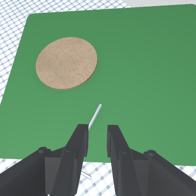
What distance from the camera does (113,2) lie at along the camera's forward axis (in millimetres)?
292

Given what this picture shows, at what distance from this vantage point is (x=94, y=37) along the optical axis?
26.0 cm

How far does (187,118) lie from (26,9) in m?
0.344

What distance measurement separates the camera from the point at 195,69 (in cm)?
21.7

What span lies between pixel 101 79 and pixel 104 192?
14.1cm

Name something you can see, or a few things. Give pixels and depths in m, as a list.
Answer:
- coaster [66,63]: 0.238 m

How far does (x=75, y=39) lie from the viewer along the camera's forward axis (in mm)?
257

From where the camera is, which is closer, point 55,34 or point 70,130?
point 70,130

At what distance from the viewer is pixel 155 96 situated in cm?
20.7

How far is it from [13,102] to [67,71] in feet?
0.293

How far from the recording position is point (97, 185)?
0.571 feet

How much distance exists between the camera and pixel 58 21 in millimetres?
283

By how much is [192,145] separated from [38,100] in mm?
206

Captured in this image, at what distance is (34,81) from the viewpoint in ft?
0.773

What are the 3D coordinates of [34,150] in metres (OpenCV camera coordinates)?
(-0.080, 0.066, 0.194)

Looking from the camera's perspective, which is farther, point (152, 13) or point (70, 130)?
point (152, 13)

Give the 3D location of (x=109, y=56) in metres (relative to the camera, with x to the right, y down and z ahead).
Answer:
(0.018, -0.065, 0.241)
